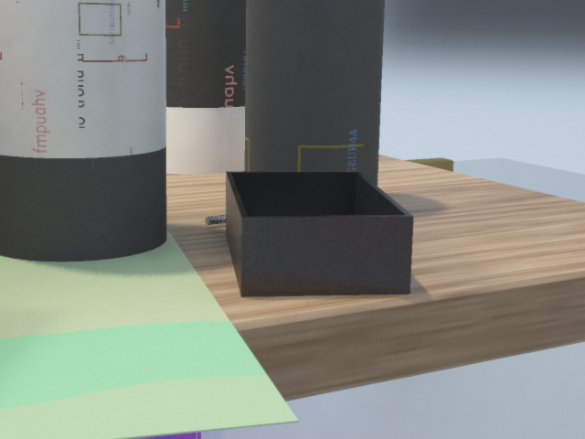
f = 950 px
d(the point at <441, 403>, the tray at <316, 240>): 2099 millimeters
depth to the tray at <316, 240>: 325 millimeters
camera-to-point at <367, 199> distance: 393 millimeters
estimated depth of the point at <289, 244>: 324 millimeters
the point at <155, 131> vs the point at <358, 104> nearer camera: the point at <155, 131>
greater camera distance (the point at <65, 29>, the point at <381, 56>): the point at <381, 56>
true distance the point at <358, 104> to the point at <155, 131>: 113 millimeters
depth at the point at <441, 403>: 2345 millimeters
